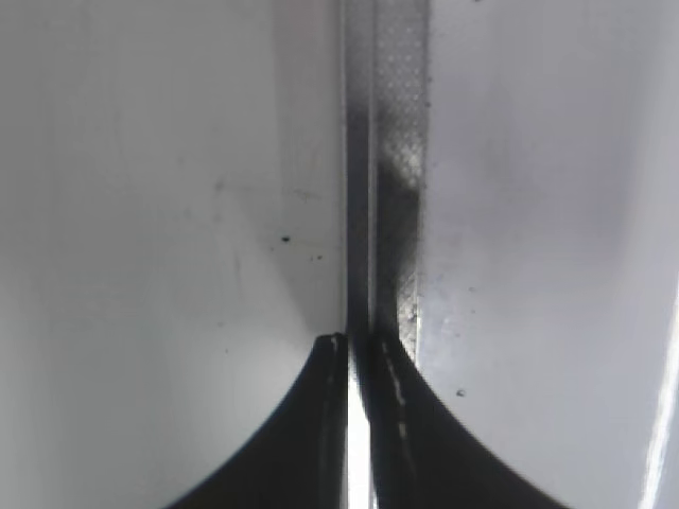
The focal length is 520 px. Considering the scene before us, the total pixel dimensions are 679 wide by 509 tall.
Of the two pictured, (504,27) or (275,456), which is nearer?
(275,456)

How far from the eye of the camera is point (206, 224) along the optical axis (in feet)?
0.361

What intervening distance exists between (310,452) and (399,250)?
0.051 metres

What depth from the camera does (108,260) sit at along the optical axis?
11.1cm

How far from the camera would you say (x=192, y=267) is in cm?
11.3

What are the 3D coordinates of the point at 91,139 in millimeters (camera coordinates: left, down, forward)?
(49, -19, 103)

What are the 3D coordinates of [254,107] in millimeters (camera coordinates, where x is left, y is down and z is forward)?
(17, -26, 103)

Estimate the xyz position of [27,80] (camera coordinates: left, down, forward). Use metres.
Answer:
(0.059, -0.030, 0.099)

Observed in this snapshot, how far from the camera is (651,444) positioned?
0.134 m

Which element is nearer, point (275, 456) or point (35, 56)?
point (275, 456)

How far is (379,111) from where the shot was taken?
104 millimetres

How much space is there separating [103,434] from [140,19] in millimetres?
94

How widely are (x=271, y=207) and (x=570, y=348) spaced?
0.254 feet

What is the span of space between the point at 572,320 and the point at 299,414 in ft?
0.237

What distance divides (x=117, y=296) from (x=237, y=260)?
1.08 inches

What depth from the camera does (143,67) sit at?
0.100 meters

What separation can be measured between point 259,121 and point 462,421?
0.085 meters

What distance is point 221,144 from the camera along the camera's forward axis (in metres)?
0.105

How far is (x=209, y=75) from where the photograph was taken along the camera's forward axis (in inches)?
3.97

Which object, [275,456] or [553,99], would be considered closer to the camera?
[275,456]

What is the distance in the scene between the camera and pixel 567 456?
133 mm
